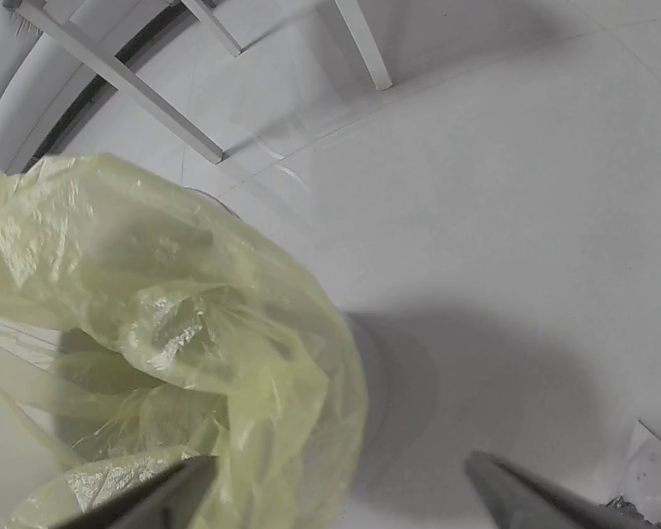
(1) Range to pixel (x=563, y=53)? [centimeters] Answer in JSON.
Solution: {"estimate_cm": 35.3}
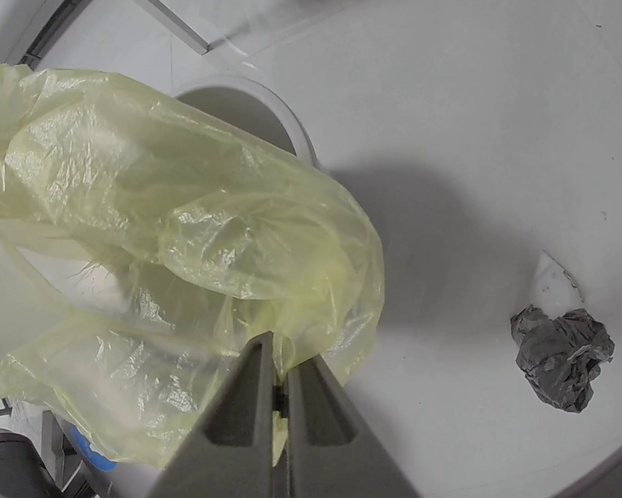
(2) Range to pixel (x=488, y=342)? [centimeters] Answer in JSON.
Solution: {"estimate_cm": 33.6}
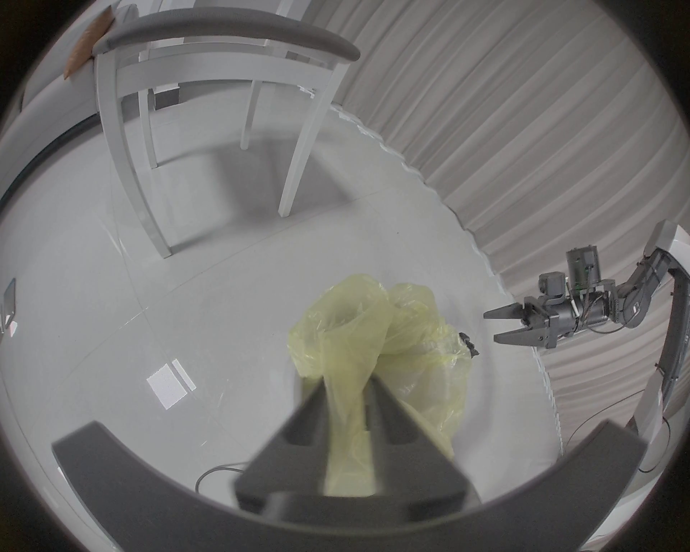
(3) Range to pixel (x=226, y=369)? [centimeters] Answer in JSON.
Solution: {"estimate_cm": 30.9}
